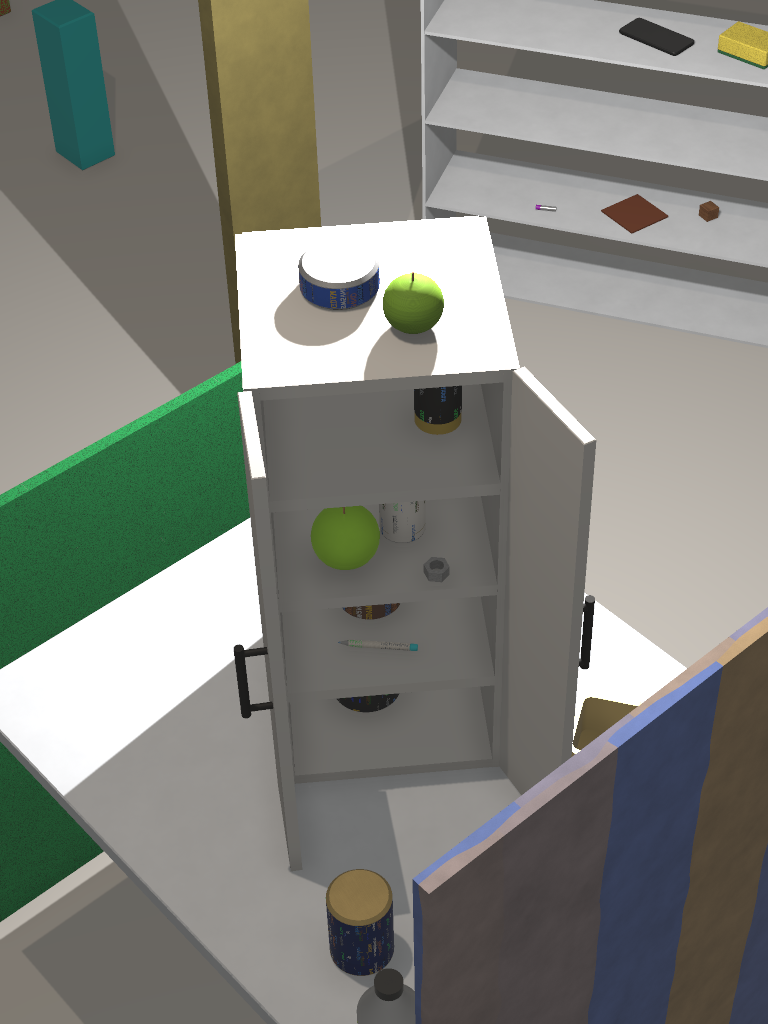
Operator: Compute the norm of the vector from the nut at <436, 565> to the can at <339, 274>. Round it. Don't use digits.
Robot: thirty-seven centimetres
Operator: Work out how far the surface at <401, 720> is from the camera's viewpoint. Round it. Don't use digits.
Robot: two hundred thirty-one centimetres
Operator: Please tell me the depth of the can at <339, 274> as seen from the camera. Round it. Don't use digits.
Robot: one hundred eighty-nine centimetres
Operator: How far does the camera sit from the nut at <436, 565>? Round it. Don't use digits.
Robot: two hundred six centimetres
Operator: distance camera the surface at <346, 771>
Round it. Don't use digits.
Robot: two hundred twenty-five centimetres
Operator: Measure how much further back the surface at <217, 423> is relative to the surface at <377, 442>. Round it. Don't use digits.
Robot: sixty-six centimetres
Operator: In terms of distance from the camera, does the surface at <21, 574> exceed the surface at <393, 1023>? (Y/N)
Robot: Y
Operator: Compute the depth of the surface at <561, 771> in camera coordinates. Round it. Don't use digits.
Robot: one hundred fifty-seven centimetres
